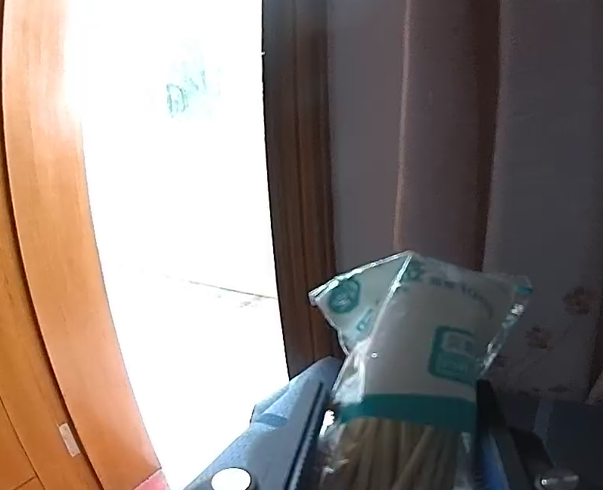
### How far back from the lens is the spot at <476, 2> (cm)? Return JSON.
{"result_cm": 22.0}

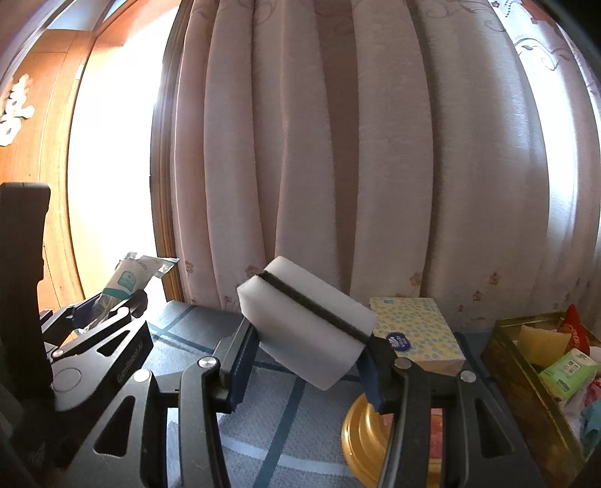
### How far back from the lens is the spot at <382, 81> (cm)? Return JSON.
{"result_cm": 19.0}

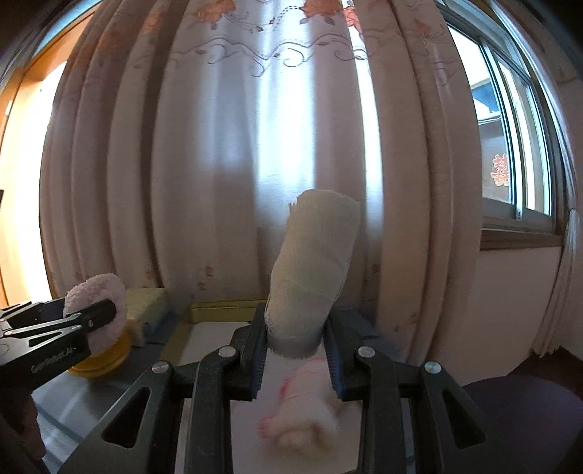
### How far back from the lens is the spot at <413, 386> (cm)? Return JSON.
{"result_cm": 6.2}

